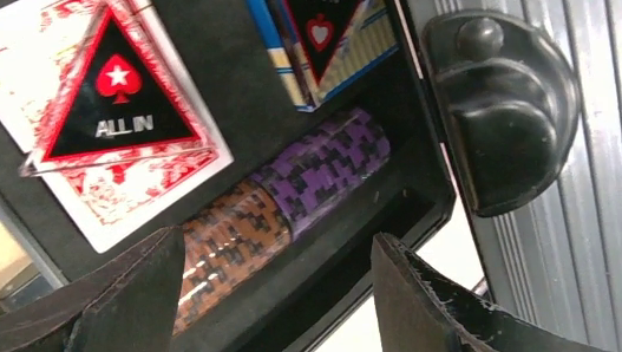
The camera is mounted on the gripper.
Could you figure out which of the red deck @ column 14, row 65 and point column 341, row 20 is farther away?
Point column 341, row 20.
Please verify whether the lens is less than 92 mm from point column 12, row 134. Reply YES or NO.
NO.
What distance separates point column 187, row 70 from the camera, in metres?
0.204 m.
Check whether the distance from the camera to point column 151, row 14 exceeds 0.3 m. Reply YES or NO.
NO.
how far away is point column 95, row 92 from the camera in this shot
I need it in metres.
0.175 m.
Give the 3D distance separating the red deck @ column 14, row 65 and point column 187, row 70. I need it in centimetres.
6.2 cm.
